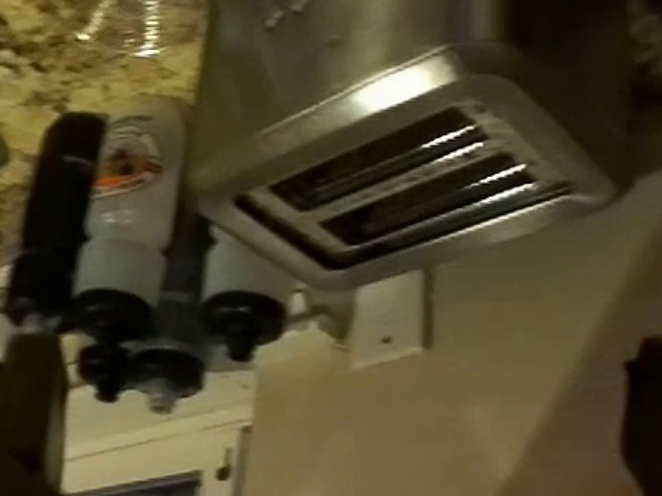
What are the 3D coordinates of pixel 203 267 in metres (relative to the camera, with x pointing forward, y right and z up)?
(0.883, -0.109, -0.016)

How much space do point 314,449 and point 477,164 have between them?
28.4 centimetres

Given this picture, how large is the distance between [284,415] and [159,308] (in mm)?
140

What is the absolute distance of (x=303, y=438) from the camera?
858 mm

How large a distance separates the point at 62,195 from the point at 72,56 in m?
0.123

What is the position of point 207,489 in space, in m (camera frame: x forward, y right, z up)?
(0.983, -0.118, -0.231)

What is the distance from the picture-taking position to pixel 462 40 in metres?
0.607

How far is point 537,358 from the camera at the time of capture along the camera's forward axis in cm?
76.4

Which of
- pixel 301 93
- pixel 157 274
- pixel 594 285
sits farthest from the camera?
pixel 157 274

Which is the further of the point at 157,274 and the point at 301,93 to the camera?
the point at 157,274

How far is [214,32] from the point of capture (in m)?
0.769

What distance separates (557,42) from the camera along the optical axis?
2.115 feet

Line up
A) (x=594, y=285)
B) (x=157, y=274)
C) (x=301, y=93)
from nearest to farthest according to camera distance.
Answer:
(x=301, y=93) < (x=594, y=285) < (x=157, y=274)

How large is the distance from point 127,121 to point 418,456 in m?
0.393

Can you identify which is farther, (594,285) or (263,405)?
(263,405)

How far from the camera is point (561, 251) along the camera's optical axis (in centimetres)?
79.4

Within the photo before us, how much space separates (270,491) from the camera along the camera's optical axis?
0.852 meters

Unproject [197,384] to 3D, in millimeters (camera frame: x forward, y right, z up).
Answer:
(885, -114, -117)

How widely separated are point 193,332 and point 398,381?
0.574ft

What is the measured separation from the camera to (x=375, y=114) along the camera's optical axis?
634mm

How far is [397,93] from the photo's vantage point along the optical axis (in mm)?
625

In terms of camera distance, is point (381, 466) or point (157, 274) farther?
point (157, 274)

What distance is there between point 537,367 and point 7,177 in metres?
0.592
